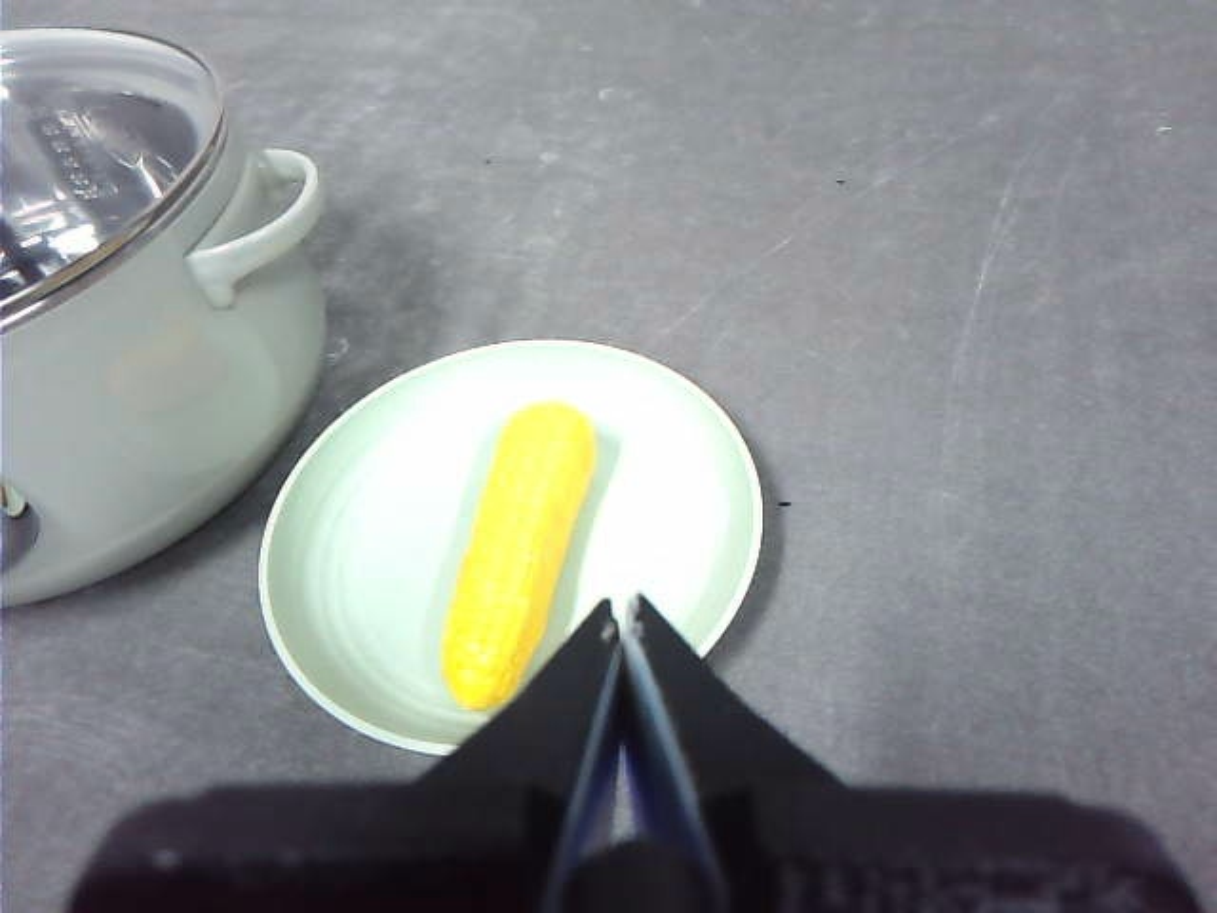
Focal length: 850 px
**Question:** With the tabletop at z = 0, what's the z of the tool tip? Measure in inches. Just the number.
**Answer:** 7.1

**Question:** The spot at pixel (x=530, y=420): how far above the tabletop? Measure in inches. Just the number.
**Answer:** 1.6

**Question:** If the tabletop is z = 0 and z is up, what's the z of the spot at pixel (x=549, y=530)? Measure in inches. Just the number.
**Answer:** 1.3

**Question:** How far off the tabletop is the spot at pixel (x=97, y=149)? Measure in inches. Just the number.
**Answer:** 3.9

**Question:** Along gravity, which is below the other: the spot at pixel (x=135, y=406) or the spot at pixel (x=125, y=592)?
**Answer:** spot at pixel (x=125, y=592)

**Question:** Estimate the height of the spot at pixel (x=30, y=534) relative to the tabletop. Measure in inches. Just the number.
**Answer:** 2.5

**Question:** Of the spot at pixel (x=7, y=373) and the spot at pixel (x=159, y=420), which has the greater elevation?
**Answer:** spot at pixel (x=7, y=373)

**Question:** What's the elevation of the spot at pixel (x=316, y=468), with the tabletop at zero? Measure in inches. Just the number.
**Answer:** 0.9

